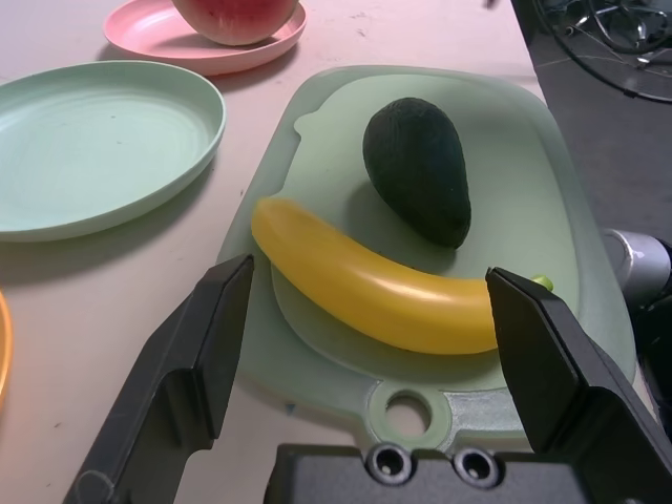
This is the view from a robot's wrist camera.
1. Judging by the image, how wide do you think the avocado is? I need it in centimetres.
5.3 centimetres
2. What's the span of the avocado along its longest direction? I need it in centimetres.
8.6 centimetres
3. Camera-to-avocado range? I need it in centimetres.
22.2 centimetres
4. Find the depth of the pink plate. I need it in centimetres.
42.8 centimetres
